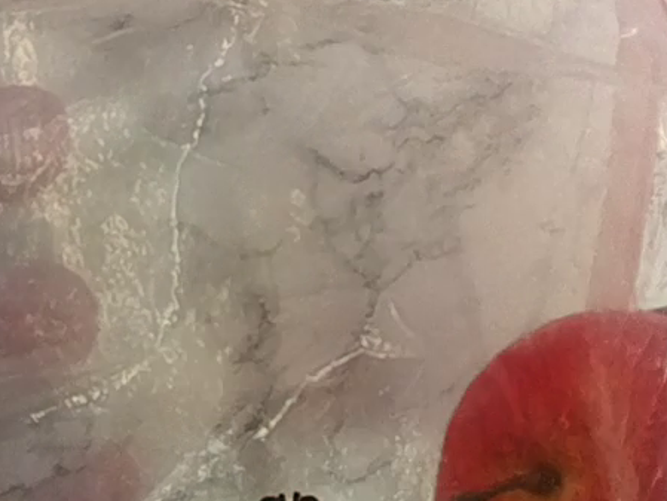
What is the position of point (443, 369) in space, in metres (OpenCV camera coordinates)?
(0.037, 0.040, 0.164)

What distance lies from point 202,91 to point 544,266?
0.155 m

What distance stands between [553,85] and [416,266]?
0.125 meters

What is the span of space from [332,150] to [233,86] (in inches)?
1.30

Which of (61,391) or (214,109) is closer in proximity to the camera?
(61,391)

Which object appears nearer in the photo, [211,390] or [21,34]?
[21,34]

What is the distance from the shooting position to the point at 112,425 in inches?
4.05

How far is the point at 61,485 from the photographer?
95 millimetres

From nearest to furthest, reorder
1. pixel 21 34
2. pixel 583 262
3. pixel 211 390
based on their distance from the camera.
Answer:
pixel 21 34, pixel 211 390, pixel 583 262

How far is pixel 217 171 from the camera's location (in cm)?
11.9

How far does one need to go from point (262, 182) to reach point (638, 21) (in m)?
0.334

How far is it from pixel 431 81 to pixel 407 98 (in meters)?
0.015

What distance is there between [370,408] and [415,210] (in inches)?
2.45

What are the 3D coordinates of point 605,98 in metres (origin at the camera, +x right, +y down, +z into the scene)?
(0.154, -0.084, 0.247)

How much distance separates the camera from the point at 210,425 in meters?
0.117

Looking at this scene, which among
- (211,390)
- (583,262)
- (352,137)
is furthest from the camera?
(583,262)

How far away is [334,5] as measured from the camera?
0.140 m

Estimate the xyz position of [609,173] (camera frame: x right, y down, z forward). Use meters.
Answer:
(0.151, -0.042, 0.244)

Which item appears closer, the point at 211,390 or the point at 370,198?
the point at 211,390

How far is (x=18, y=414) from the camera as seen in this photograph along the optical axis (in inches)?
3.56

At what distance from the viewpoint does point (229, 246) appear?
4.75 inches

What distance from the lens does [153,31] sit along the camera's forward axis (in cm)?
10.9

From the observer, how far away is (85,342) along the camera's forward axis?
0.329ft
